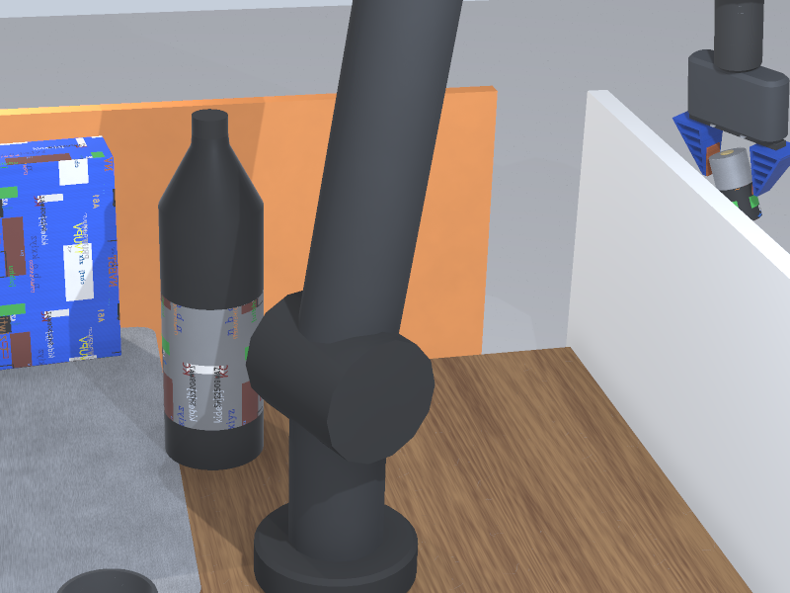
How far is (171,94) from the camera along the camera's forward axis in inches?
202.40

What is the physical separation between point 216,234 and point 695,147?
0.43m

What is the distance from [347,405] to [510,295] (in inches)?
107.22

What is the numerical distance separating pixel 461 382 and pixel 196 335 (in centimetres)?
32.2

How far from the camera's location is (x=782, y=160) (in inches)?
56.34

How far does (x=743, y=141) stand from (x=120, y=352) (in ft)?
11.53

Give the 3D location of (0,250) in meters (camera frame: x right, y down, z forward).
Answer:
(-0.368, -0.043, 1.602)

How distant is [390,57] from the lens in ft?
3.86

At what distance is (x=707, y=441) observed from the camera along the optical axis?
1.42 meters

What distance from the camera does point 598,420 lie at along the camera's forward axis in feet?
5.26

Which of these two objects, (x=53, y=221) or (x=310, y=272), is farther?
(x=53, y=221)

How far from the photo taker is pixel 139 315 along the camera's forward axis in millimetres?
1991

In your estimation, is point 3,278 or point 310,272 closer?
point 310,272

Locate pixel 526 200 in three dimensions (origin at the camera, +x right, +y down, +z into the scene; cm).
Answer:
(34.3, -25.0, 446.7)

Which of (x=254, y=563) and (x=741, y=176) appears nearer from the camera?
(x=254, y=563)

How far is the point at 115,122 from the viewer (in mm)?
1885

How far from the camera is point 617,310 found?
1.60 meters
